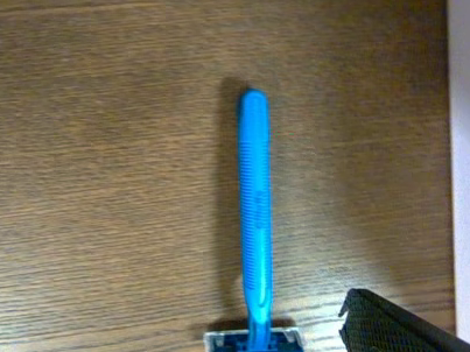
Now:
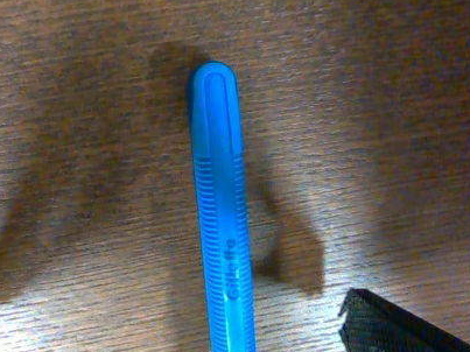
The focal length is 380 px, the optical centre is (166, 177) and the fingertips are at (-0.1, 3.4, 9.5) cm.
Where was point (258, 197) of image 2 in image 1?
[275, 173]
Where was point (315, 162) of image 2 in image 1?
[310, 153]
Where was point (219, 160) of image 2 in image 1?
[256, 143]
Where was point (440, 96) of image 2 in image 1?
[385, 117]
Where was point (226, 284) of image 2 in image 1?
[255, 219]
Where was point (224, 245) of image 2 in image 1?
[254, 194]
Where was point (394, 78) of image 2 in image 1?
[357, 105]
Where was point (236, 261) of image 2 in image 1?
[261, 204]
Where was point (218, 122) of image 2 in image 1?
[256, 123]
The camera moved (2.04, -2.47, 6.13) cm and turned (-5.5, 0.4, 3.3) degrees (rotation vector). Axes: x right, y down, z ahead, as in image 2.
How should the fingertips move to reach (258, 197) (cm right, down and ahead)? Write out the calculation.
In image 1: (275, 173)
Lens distortion: small
With the camera's turn undone = (275, 173) rotated by (5.5, -0.4, -3.3) degrees = (271, 130)
Disparity in y = 130 − 197 = -67 px
Pixels from centre = 130 − 177 = -47 px
Depth = (focal length × move down − pixels from centre × move ahead) / disparity = (380 × (-2.47) − (-47) × 6.13) / (-67) = (-938.6 − (-288.11)) / (-67) = -650.49 / (-67) = 9.7 cm
Right of the camera = (x − centre x) × depth / focal length = (258 − 166) × 9.7 / 380 = 2.3 cm
Down from the camera = (y − centre y) × depth / focal length = (197 − 177) × 9.7 / 380 = 0.5 cm
From the fingertips = (right, down, depth) − fingertips = (2.3, 0.5, 9.7) − (-0.1, 3.4, 9.5) = (2.4, -2.9, 0.2) cm
Between the fingers? no
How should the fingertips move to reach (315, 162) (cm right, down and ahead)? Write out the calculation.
In image 1: (310, 153)
Lens distortion: small
With the camera's turn undone = (310, 153) rotated by (5.5, -0.4, -3.3) degrees = (306, 108)
Disparity in y = 108 − 162 = -54 px
Pixels from centre = 108 − 177 = -69 px
Depth = (focal length × move down − pixels from centre × move ahead) / disparity = (380 × (-2.47) − (-69) × 6.13) / (-54) = (-938.6 − (-422.97)) / (-54) = -515.63 / (-54) = 9.5 cm
Right of the camera = (x − centre x) × depth / focal length = (315 − 166) × 9.5 / 380 = 3.7 cm
Down from the camera = (y − centre y) × depth / focal length = (162 − 177) × 9.5 / 380 = -0.4 cm
From the fingertips = (right, down, depth) − fingertips = (3.7, -0.4, 9.5) − (-0.1, 3.4, 9.5) = (3.8, -3.8, 0.0) cm
Between the fingers? no
